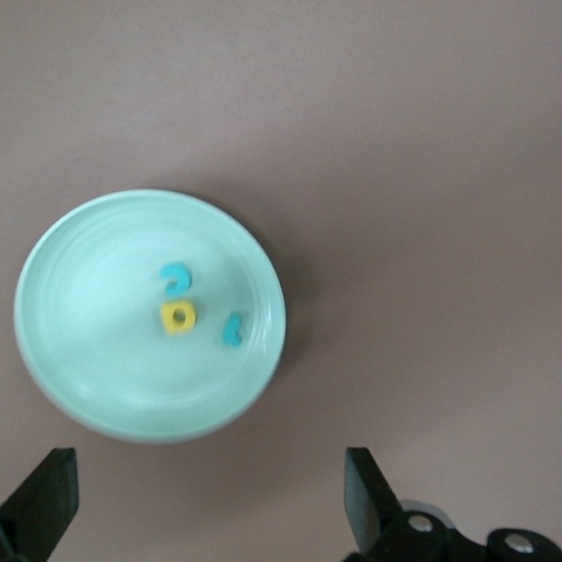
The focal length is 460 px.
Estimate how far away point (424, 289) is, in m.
0.364
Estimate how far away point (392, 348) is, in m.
0.378
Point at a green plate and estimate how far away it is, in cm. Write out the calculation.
Position in the image: (98, 348)
Endpoints: (14, 316), (285, 316)
Size in pixels = 285 − 14 = 271 px
Actual size ≈ 19.8 cm
Distance = focal length × actual size / size in pixels = 460 × 19.8 / 271 = 33.6 cm
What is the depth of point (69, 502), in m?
0.143
